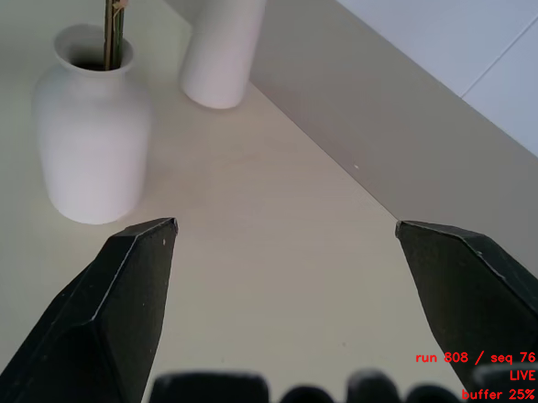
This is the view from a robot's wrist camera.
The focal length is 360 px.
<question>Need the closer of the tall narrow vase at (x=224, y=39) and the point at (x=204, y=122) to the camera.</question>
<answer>the tall narrow vase at (x=224, y=39)</answer>
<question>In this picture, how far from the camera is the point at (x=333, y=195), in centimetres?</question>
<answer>44.9 centimeters</answer>
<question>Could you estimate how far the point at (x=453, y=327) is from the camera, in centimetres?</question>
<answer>8.0 centimeters</answer>
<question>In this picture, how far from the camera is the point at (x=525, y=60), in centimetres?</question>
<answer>61.3 centimeters</answer>
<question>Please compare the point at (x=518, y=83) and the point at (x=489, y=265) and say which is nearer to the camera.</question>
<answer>the point at (x=489, y=265)</answer>
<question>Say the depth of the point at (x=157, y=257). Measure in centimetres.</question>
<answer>8.6 centimeters</answer>
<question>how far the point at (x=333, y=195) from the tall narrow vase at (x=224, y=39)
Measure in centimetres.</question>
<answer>21.9 centimeters</answer>
